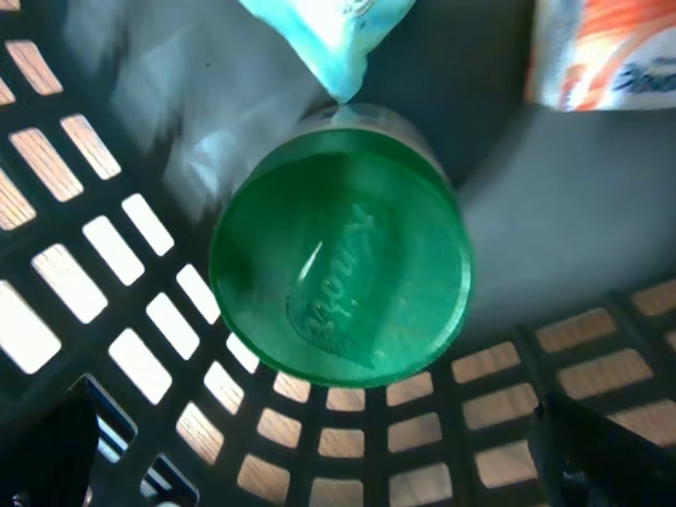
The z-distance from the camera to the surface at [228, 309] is 12 centimeters.
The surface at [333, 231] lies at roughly 11 centimeters from the camera.
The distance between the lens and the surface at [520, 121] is 17 centimeters.
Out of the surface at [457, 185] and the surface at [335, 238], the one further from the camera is the surface at [457, 185].
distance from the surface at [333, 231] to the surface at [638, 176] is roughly 13 centimeters
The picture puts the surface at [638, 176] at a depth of 17 centimeters.
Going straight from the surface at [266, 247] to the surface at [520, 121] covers 11 centimeters.
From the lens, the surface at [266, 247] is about 11 centimeters away.
